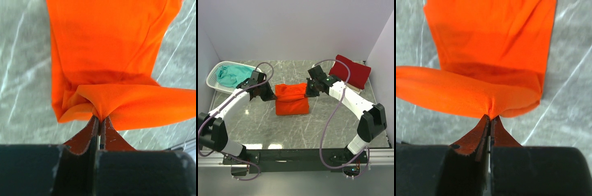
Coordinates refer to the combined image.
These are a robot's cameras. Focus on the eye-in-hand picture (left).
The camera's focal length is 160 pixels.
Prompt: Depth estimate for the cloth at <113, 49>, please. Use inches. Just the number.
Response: 10.4

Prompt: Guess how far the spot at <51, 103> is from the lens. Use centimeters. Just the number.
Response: 25.6

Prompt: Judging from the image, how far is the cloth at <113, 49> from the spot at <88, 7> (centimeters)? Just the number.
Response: 7.3

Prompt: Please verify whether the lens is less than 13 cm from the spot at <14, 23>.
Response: no

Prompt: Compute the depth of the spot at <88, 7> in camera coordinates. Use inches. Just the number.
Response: 8.6

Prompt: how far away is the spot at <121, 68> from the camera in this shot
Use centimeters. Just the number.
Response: 28.7

